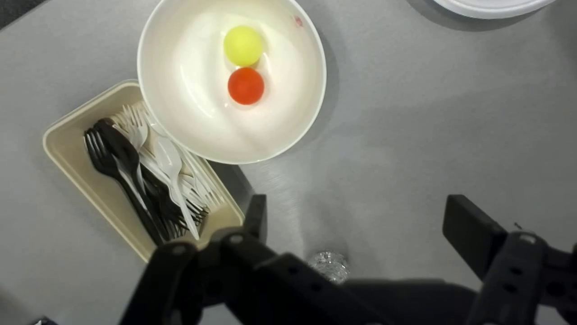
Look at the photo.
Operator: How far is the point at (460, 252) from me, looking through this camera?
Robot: approximately 14.4 centimetres
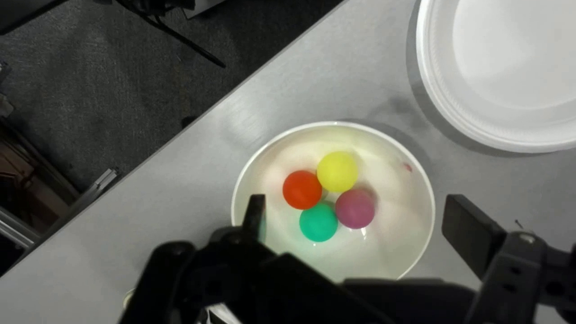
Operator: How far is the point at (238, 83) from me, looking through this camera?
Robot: approximately 109.7 centimetres
